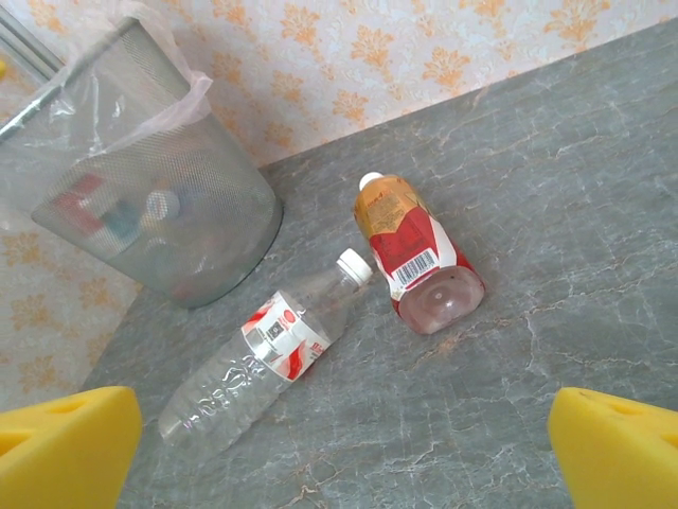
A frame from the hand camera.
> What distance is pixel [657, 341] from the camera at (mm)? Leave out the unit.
242
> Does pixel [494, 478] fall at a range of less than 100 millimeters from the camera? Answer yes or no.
No
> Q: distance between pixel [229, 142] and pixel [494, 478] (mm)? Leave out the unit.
437
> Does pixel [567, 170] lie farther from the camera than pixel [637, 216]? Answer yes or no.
Yes
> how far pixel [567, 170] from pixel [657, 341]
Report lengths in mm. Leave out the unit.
168
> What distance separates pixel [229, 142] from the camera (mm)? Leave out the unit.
504
